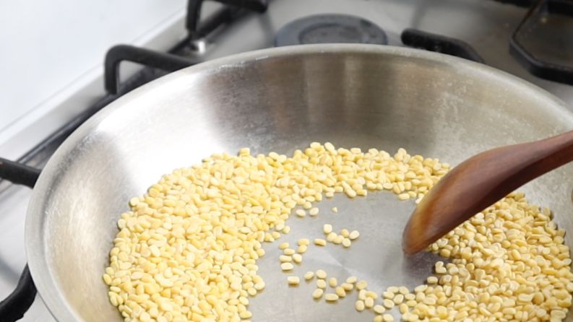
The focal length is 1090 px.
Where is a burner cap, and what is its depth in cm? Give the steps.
Position in the image: (330, 31)
Edge pixels: (278, 31), (384, 31)
Apparent span = 384 − 278 = 106 px
Real span ≈ 5.9 cm
Distance = focal length × real span ÷ apparent span = 1090 × 5.9 ÷ 106 = 60.7 cm
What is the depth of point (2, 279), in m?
0.497
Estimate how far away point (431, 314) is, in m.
0.474
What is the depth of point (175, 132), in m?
0.529
